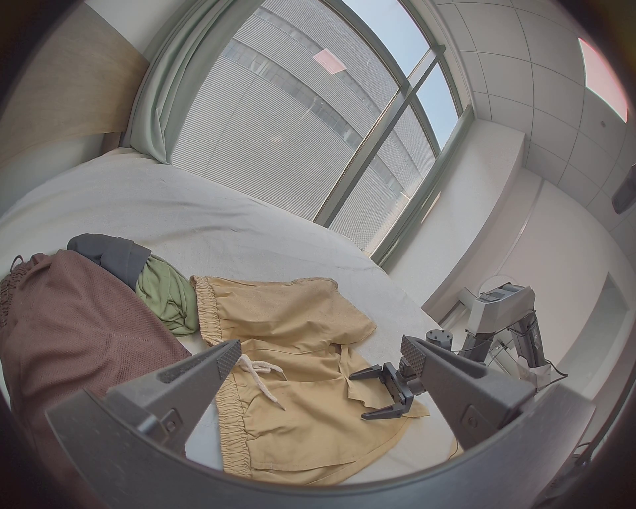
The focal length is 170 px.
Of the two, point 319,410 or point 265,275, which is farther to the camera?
point 265,275

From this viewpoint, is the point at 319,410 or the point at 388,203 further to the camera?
the point at 388,203

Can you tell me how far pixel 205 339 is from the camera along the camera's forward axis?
0.633 ft

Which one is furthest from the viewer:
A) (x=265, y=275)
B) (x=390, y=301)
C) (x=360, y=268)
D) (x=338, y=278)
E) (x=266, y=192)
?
(x=266, y=192)

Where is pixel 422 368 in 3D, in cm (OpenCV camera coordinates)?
(5.2, 5.7, 6.7)

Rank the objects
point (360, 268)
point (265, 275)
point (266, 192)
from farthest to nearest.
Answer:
point (266, 192), point (360, 268), point (265, 275)

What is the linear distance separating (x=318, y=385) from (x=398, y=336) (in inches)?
17.01

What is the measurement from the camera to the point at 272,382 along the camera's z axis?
208 mm

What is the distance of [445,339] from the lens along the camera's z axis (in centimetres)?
25.7

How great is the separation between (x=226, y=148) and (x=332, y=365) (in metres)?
1.248

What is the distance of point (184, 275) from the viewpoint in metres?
0.277

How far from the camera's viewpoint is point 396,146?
1474 millimetres

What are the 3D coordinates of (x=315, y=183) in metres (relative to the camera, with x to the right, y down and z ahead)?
(-0.020, -0.604, 1.392)

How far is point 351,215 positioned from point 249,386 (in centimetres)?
167.5

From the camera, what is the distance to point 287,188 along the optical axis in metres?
1.287

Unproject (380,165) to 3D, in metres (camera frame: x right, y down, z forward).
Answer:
(0.616, -0.881, 1.516)

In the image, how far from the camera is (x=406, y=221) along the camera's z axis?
2.011 metres

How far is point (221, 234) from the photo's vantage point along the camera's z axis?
478 millimetres

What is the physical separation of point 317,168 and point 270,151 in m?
0.418

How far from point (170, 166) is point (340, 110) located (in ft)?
4.133

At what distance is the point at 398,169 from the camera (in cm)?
166.1

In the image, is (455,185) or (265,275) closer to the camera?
(265,275)

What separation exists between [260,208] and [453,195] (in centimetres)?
219.4
